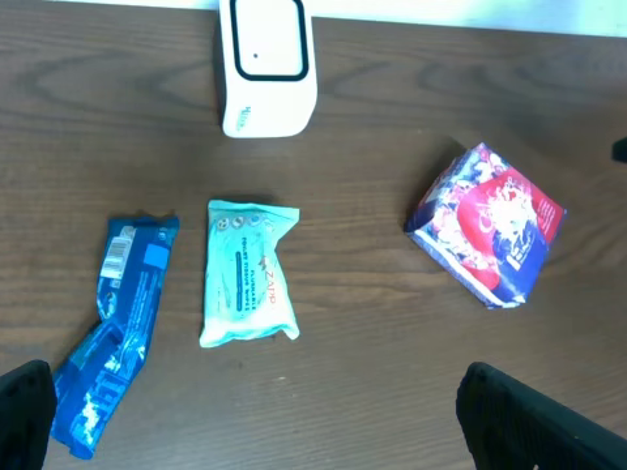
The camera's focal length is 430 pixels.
(1) What lateral correction lines the TCP up with the blue packet at pixel (x=96, y=376)?
Solution: The sideways correction needed to align the end effector with the blue packet at pixel (x=96, y=376) is 4.5 inches left.
(2) What lateral correction lines the TCP up with the white scanner?
Solution: The sideways correction needed to align the end effector with the white scanner is 0.3 inches right.
(3) How much higher or lower than the tool line is the white scanner, as seen by the wrist camera?
Solution: To bring the jaws onto the white scanner vertically in the wrist view, the gripper should travel 2.6 inches up.
(4) How far forward until the jaws are level with the white scanner?
Solution: Depth-wise, along the approach, the white scanner lies in front of the fingers by 14.0 inches.
(5) I need the distance from the fingertips to the teal packet at pixel (x=248, y=311).
Solution: From the fingertips, the distance to the teal packet at pixel (x=248, y=311) comes to 9.8 inches.
